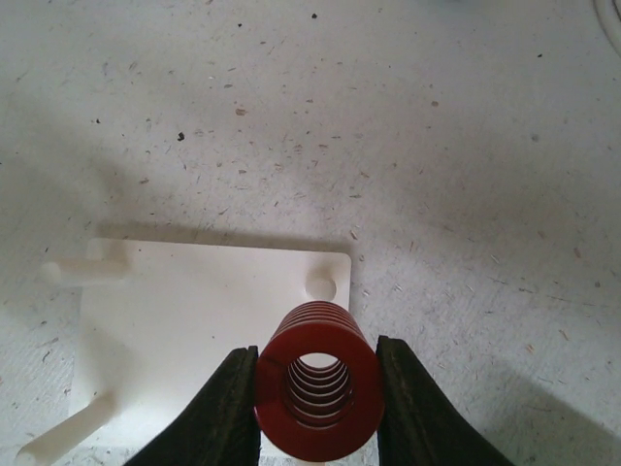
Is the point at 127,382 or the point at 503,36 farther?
the point at 503,36

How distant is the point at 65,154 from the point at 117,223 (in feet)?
0.192

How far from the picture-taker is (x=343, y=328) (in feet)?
0.288

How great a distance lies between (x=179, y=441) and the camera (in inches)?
2.17

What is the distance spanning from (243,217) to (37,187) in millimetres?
134

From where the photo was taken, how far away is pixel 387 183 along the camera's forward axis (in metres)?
0.245

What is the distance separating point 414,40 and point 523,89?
8.1cm

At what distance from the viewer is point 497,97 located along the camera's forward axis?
0.253 metres

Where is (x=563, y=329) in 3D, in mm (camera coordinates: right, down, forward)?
(163, 63, 238)

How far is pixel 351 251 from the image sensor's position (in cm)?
24.0

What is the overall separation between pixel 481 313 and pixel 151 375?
207mm

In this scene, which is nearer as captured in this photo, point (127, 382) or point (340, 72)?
point (127, 382)

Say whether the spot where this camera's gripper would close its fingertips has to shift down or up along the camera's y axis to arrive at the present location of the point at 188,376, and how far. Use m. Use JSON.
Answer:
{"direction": "down", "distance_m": 0.054}

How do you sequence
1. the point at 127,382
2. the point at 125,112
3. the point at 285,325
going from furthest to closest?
the point at 125,112, the point at 127,382, the point at 285,325

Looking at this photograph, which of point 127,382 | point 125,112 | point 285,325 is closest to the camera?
point 285,325

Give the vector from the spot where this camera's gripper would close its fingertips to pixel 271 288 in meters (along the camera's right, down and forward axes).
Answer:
(-0.024, 0.003, 0.139)

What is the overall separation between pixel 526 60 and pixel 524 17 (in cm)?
3.1

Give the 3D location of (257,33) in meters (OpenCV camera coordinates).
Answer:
(-0.034, -0.134, 0.253)

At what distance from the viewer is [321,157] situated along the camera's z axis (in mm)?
246

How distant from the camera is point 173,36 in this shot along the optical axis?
25.2 cm

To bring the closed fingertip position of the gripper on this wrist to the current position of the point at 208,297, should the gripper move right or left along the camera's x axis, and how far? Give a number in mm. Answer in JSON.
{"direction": "left", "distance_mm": 62}

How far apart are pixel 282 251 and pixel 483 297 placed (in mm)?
131

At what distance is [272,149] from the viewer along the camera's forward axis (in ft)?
0.805

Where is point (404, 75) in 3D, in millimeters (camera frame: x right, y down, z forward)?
(65, -105, 253)

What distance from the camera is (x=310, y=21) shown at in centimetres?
25.5

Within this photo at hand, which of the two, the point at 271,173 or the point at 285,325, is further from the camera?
the point at 271,173

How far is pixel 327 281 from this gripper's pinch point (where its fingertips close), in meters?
0.141
